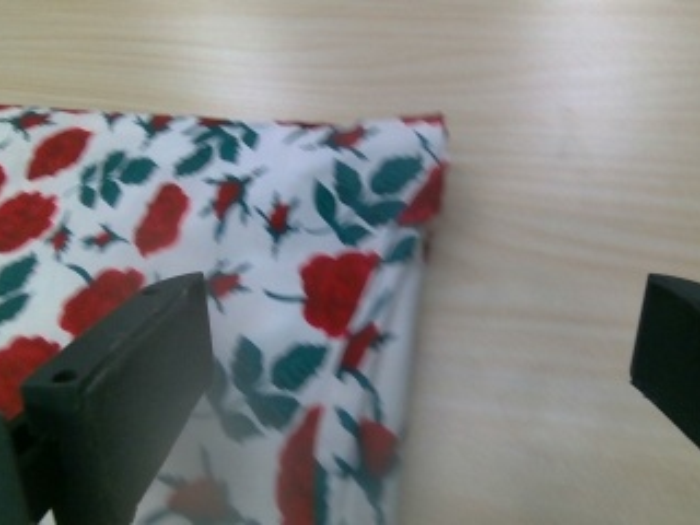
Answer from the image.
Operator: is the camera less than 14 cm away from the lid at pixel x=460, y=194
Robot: I can't see the lid here.
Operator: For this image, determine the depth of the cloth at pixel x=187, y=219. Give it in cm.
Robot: The cloth at pixel x=187, y=219 sits 18.9 cm from the camera.
